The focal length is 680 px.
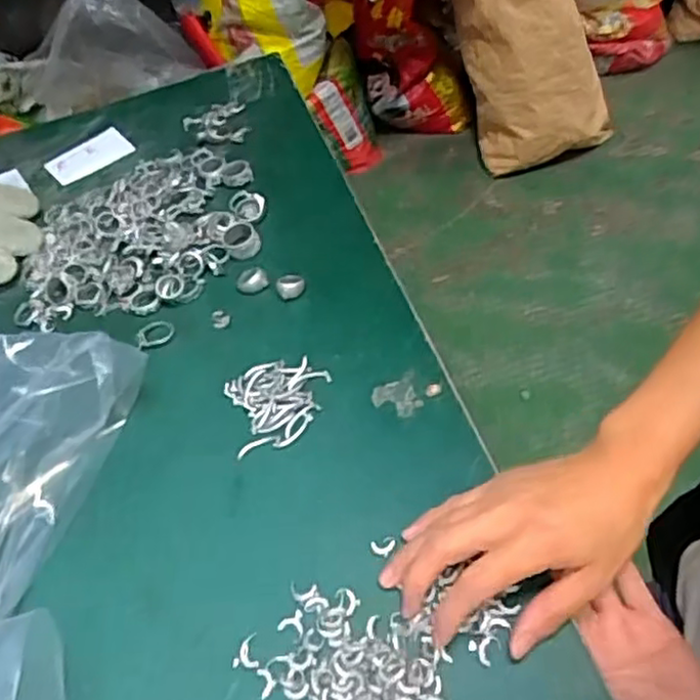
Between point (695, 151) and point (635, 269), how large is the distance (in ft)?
1.512

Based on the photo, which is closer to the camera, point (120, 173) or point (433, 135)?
point (120, 173)

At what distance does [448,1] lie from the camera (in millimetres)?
1660

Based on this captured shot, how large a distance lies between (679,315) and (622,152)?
552mm

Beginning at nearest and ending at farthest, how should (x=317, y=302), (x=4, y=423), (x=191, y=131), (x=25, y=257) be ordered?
(x=4, y=423) < (x=317, y=302) < (x=25, y=257) < (x=191, y=131)

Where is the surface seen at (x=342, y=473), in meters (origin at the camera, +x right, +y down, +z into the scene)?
(-0.003, 0.074, 0.436)

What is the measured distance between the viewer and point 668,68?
5.826 ft

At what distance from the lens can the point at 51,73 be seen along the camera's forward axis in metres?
1.533

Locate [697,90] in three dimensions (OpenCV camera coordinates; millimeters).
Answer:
(960, -715, 1727)

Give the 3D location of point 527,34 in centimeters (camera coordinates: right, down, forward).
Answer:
(38.3, -68.3, 137.4)

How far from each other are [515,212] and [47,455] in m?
1.273

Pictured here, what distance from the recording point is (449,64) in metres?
1.703

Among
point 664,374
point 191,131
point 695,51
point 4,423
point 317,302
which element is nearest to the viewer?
point 664,374

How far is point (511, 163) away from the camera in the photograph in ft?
5.205

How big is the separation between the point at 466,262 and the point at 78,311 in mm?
1037

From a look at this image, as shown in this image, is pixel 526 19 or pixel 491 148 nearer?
pixel 526 19

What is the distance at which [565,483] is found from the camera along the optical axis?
0.368 metres

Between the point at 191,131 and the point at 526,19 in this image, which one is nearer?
the point at 191,131

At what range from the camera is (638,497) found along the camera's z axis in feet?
1.183

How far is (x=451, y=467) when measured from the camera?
1.372 ft

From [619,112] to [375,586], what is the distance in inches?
65.47

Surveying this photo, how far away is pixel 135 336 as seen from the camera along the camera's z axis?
1.741 feet
